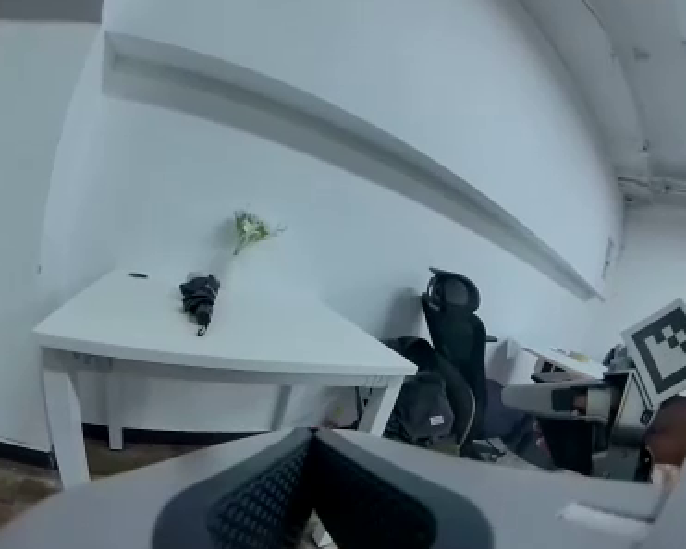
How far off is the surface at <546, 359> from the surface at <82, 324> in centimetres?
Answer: 243.7 cm
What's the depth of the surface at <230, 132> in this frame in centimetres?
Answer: 87.8 cm
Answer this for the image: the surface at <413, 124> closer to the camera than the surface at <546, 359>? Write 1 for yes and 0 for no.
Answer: 1
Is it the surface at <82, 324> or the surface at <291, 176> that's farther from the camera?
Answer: the surface at <291, 176>
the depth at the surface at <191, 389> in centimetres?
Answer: 98.1 cm
